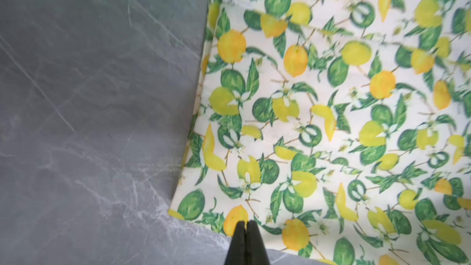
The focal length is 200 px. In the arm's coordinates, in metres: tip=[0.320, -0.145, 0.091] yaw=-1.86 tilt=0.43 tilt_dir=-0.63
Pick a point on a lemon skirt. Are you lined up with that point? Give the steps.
Lemon skirt: at (364, 134)
Spot straight below the gripper: (233, 182)
Error right in the picture ≈ 0.112 m
Error up in the picture ≈ 0.032 m
Picture right, in the arm's axes = (cos(yaw), sin(yaw)) = (cos(-1.86), sin(-1.86)) = (-0.285, -0.958)
Picture up, in the arm's axes = (-sin(yaw), cos(yaw)) = (0.958, -0.285)
Move = error right * picture right + error up * picture up = 0.112 * (-0.285, -0.958) + 0.032 * (0.958, -0.285) = (-0.001, -0.116) m
Goal = tip + move = (0.320, -0.145) + (-0.001, -0.116) = (0.319, -0.261) m
Length of the move = sqrt((-0.001)^2 + (-0.116)^2) = 0.116 m
Lined up (within 0.02 m)? 0.116 >= 0.02, so no
